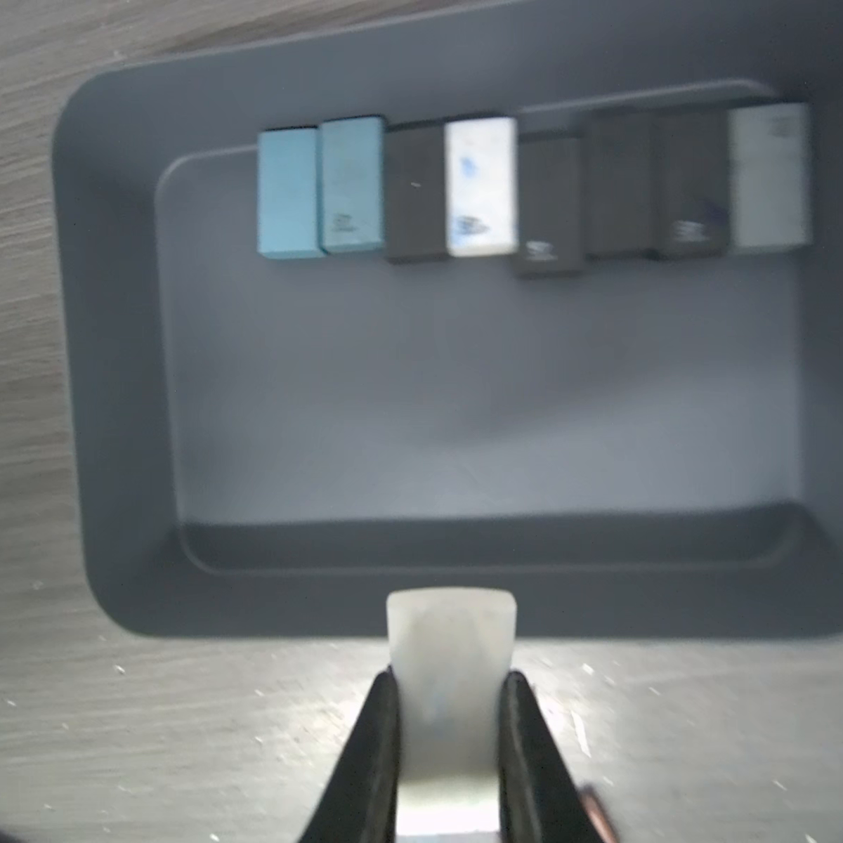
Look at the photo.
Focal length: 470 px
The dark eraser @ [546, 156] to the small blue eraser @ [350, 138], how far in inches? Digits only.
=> 2.9
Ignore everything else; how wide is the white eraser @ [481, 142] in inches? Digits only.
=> 1.0
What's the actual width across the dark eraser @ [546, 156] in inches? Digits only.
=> 0.9
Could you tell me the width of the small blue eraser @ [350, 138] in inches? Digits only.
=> 0.9
